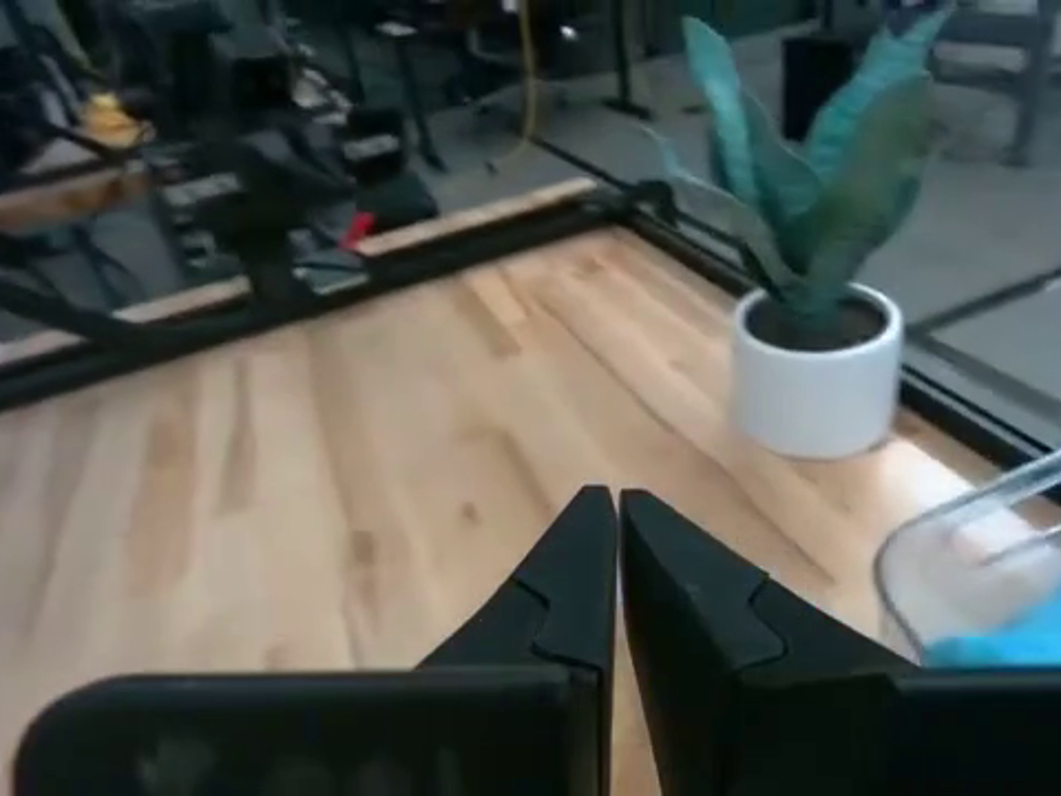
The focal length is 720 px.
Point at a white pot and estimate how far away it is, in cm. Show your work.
Position in the image: (812, 396)
Opposite edges: (732, 372), (898, 372)
Size in pixels = 898 - 732 = 166 px
Actual size ≈ 9.3 cm
Depth = focal length · actual size / size in pixels = 720 · 9.3 / 166 = 40.3 cm
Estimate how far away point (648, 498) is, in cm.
10.0
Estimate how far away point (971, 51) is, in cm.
326.8
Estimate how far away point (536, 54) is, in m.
4.024
